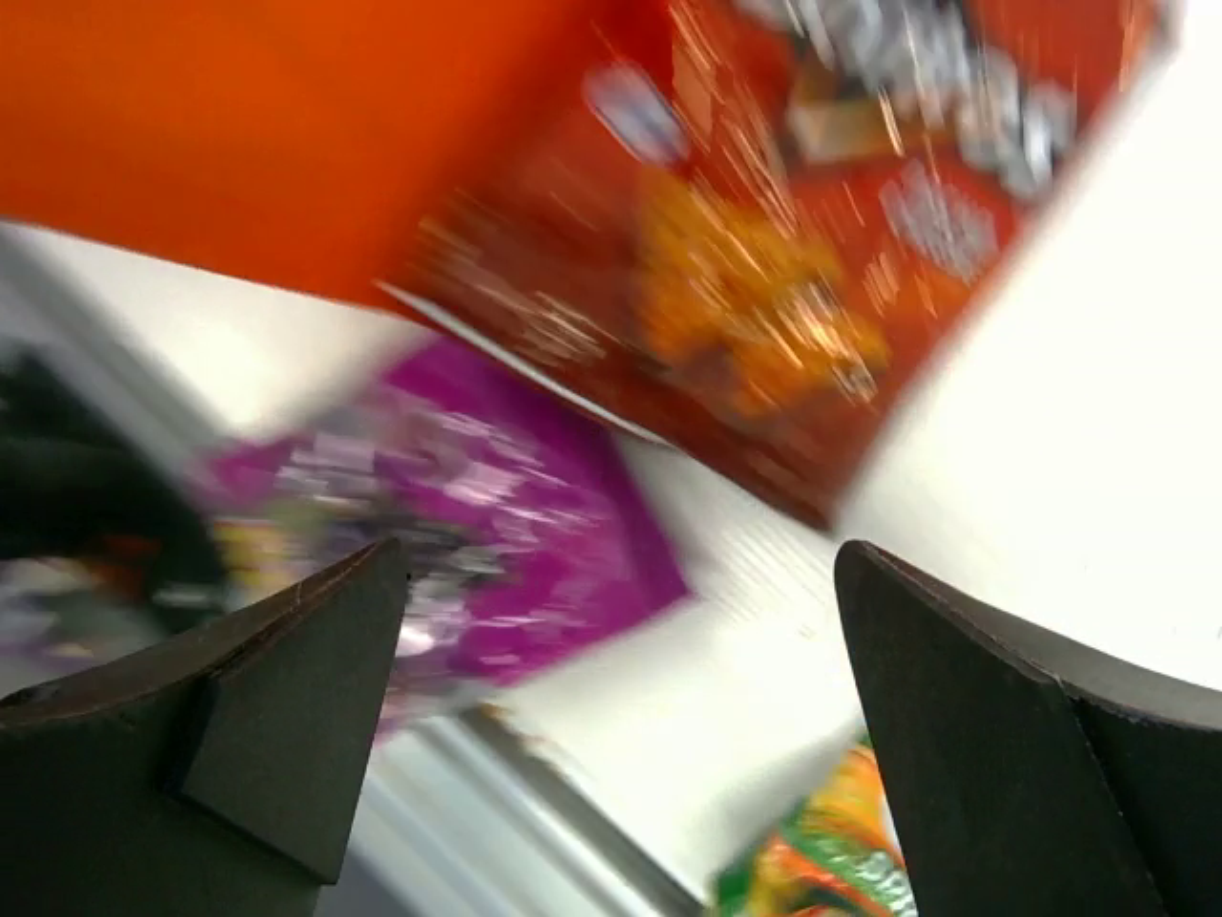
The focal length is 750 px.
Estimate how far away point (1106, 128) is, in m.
0.248
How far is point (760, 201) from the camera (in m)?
0.240
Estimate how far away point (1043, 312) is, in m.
0.259
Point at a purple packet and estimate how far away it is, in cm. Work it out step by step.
Location: (503, 482)
Opposite edges: (371, 389), (528, 675)
Apparent span = sqrt((528 - 371)**2 + (675 - 389)**2) = 326 px
Physical span ~ 11.7 cm
Depth = focal length * physical span / apparent span = 750 * 11.7 / 326 = 26.9 cm
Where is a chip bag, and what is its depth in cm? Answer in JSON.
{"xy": [745, 220], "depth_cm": 24.2}
